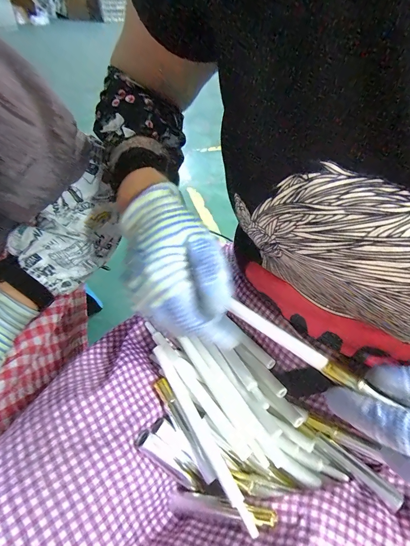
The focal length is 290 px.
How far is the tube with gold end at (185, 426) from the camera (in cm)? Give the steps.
Edges: (158, 379), (213, 482)
Physical size ≈ 9.8 cm
Apparent size = √((213 − 158)² + (482 − 379)²) = 117 px
Depth = focal length × physical size / apparent size = 290 × 9.8 / 117 = 24.3 cm
